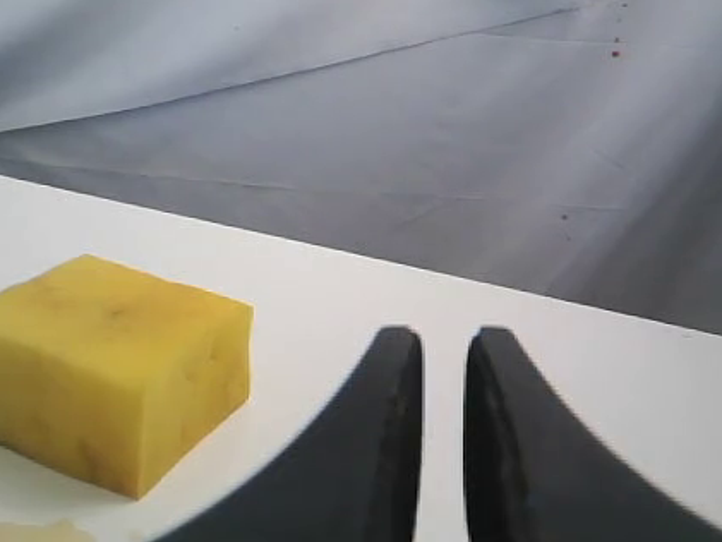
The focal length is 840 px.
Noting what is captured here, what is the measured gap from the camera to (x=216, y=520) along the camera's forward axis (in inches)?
2.79

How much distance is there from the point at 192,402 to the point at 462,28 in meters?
0.82

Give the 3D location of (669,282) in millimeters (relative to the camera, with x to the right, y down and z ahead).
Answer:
(473, 18, 1270)

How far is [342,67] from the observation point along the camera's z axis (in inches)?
46.48

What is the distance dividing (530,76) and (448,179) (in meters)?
0.19

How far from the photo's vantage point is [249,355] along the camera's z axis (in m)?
0.51

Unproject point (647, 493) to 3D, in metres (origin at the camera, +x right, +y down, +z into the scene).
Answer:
(0.025, 0.020, 0.075)

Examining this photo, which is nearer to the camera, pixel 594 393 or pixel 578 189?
pixel 594 393

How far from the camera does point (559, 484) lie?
7.6 cm

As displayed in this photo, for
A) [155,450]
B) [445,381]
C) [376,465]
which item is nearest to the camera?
[376,465]

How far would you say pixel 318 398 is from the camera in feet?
1.75

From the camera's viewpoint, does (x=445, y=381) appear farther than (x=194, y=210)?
No

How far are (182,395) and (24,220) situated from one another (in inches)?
12.26

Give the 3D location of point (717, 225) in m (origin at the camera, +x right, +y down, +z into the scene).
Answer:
(0.531, -0.066, 1.224)

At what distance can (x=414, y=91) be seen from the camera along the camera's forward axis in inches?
46.85

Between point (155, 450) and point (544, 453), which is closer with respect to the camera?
point (544, 453)

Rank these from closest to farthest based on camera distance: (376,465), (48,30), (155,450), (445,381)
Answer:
(376,465) < (155,450) < (445,381) < (48,30)

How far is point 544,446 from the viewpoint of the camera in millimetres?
83

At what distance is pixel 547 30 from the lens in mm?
1136

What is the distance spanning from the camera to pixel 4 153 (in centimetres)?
128.2

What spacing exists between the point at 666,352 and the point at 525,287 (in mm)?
659

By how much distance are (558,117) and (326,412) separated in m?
1.16

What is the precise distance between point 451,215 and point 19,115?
64.0 cm
